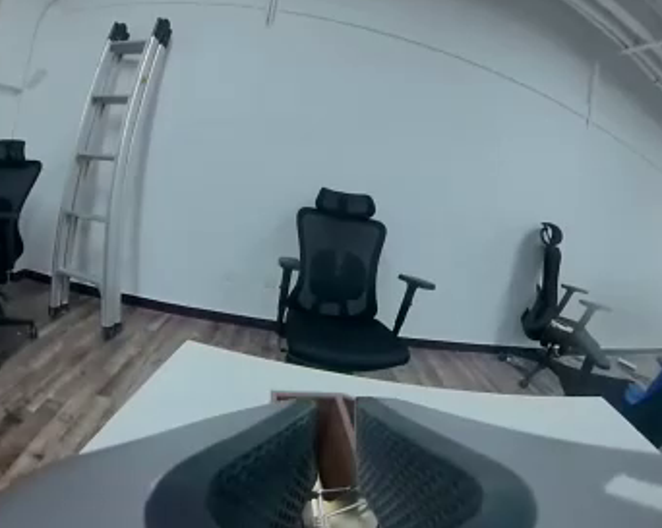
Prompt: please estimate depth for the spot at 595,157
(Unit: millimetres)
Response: roughly 7228 mm

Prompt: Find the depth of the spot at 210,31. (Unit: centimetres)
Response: roughly 593.9 cm

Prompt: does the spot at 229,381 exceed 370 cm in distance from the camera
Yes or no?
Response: no

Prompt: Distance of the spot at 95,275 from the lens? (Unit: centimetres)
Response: roughly 662.1 cm

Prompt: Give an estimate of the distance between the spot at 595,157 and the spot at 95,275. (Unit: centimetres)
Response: roughly 1512.7 cm

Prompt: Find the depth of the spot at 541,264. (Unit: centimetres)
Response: roughly 789.3 cm

